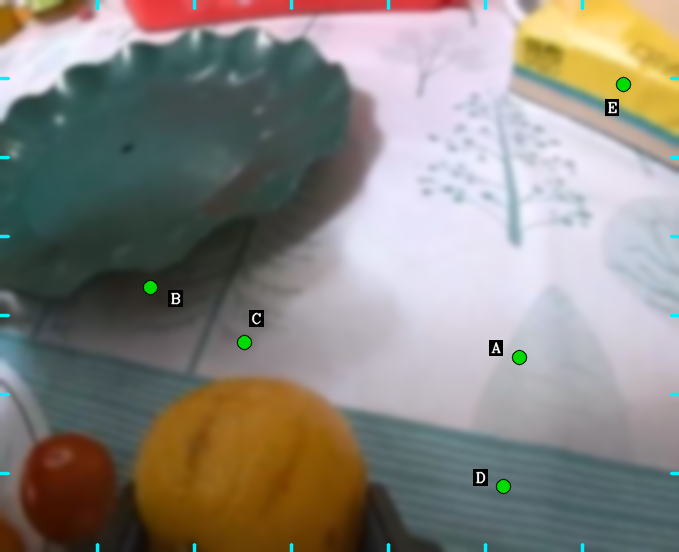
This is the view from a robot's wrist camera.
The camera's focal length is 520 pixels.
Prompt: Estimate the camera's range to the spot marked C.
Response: approximately 18.6 centimetres

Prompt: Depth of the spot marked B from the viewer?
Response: approximately 20.7 centimetres

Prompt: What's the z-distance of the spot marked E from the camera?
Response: approximately 24.3 centimetres

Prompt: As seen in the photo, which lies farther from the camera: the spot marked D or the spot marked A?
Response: the spot marked A

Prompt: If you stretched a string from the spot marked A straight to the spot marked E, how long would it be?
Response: approximately 18.0 centimetres

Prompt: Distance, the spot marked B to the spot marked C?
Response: approximately 5.3 centimetres

